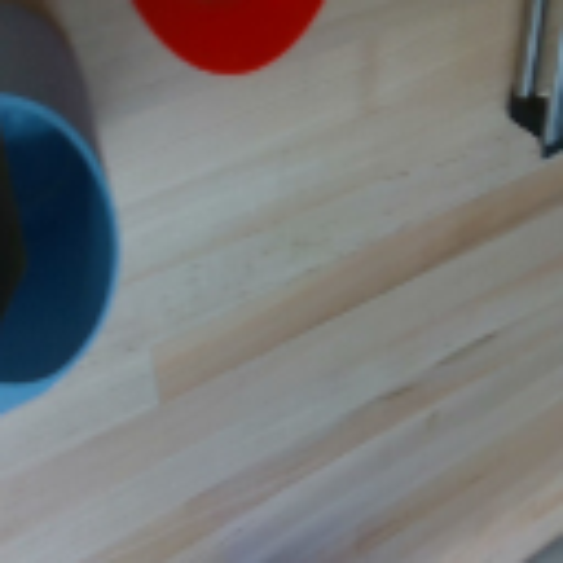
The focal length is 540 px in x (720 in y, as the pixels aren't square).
Give me the range from the camera to the blue mug near (46, 244). Use mm.
=> 263 millimetres
how far between the blue mug near (46, 244) and pixel (481, 323)
Use mm.
=> 347 millimetres
Please tell me the depth of pixel (336, 538) as seen from the camera. Use mm.
=> 483 millimetres
What's the depth to pixel (402, 367), in mm?
=> 437 millimetres
What's the depth to pixel (98, 120), in mm?
=> 278 millimetres
Give me the depth of pixel (538, 204). Use mm.
=> 435 millimetres
